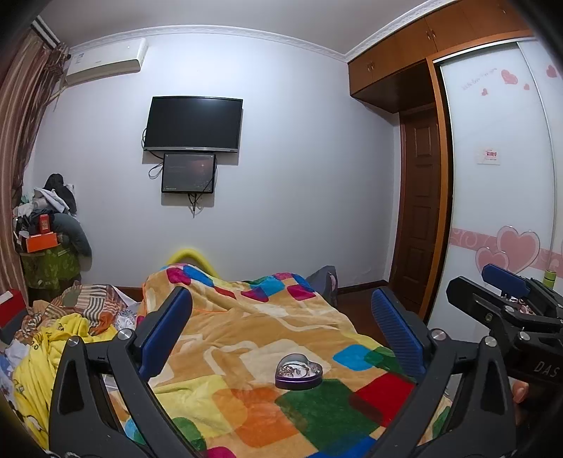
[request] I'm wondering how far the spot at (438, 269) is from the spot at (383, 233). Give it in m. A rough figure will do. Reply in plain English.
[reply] I get 1.2 m.
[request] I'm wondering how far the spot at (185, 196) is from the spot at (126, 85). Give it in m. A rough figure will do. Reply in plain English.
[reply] I get 1.2 m.
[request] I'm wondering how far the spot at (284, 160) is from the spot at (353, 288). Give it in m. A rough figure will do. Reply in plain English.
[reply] I get 1.5 m.
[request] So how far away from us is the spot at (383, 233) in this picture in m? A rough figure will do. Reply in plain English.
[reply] Looks like 2.2 m.
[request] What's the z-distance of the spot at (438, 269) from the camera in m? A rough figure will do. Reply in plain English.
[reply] About 1.1 m from the camera.
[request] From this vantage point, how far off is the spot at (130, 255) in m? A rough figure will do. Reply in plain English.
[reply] Roughly 1.4 m from the viewpoint.
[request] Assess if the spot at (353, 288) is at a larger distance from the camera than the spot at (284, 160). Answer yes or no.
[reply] Yes
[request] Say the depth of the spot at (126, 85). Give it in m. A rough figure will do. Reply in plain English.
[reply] 1.2 m, roughly.
